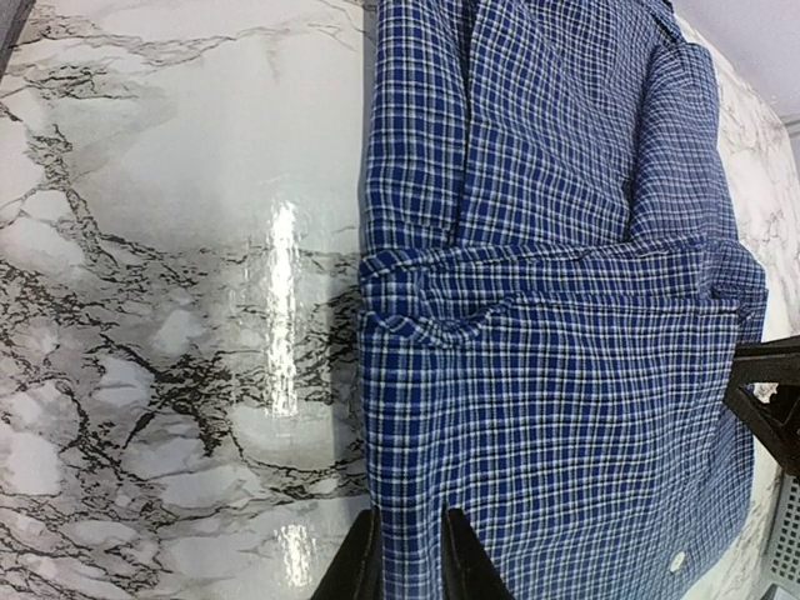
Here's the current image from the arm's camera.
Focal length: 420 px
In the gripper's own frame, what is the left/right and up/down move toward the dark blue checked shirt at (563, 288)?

2.3 in right and 1.2 in up

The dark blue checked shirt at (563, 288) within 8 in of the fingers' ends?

yes

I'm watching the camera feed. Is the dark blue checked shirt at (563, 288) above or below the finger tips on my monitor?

above

